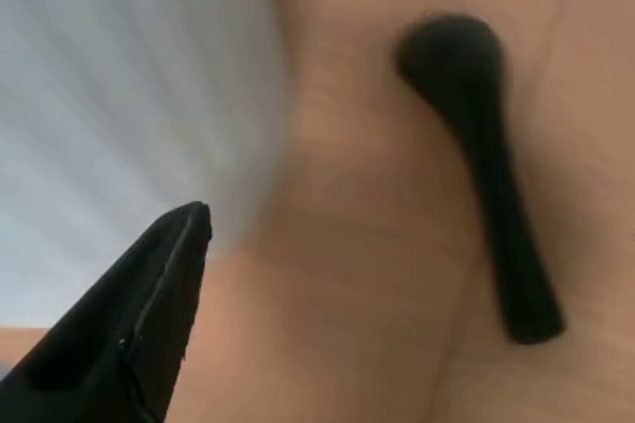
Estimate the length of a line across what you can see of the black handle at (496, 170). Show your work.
Physical size ≈ 14.7 cm
Endpoints: (433, 19), (563, 329)
Size in the image = sqrt((563 - 433)^2 + (329 - 19)^2) = 336 px
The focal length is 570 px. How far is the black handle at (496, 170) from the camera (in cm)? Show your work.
Distance from the camera = focal length * physical size / size in the image = 570 * 14.7 / 336 = 24.9 cm
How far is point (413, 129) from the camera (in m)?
0.248
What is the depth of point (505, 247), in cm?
22.1
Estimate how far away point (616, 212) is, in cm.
24.5
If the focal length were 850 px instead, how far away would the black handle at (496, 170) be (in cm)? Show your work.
Distance from the camera = focal length * physical size / size in the image = 850 * 14.7 / 336 = 37.2 cm
